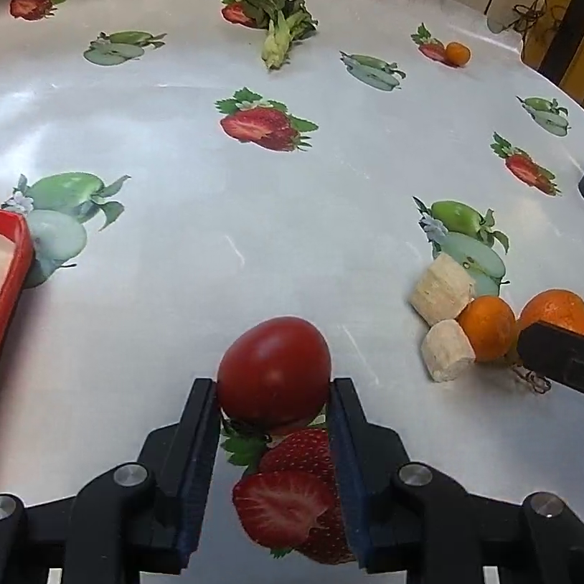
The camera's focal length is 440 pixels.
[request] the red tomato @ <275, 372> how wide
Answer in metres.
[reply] 0.029
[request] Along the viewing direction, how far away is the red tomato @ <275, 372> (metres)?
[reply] 0.106
